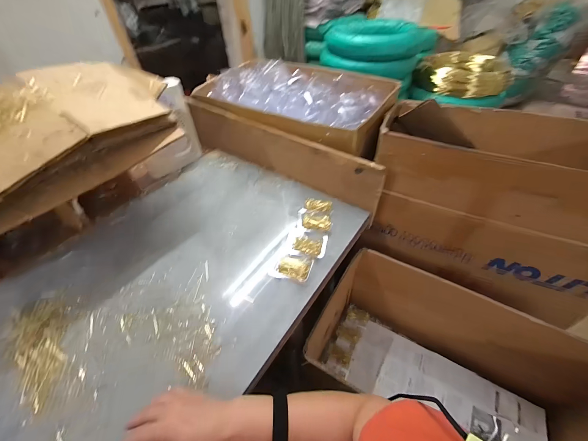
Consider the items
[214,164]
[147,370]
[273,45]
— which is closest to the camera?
[147,370]

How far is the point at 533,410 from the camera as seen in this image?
695 mm

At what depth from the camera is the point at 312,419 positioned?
351 mm

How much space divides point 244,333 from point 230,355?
0.146 feet

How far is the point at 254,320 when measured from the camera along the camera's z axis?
508mm

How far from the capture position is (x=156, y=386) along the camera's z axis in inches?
16.98

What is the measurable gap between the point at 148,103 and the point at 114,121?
0.358 feet

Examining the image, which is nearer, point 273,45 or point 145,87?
point 145,87

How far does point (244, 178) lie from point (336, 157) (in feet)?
1.057

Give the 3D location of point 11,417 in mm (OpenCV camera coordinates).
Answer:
(-443, 309, 403)

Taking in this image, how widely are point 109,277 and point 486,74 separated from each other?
169.6 cm

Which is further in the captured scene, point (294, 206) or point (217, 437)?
point (294, 206)

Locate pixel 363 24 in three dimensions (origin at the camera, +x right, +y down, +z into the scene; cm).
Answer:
(36.3, -102.1, 133.7)

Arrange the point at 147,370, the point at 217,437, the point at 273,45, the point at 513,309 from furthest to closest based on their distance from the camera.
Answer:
the point at 273,45 > the point at 513,309 > the point at 147,370 > the point at 217,437

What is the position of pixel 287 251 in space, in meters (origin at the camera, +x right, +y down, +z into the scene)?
(-0.015, 0.073, 0.610)

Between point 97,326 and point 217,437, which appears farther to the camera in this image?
point 97,326

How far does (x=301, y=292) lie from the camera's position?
0.537 m

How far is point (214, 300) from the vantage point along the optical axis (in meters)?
0.540

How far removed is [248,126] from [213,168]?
19.0 cm

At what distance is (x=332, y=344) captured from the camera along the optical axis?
829mm

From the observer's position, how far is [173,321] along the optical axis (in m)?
0.508

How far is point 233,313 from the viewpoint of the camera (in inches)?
20.26

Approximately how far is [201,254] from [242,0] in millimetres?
1432
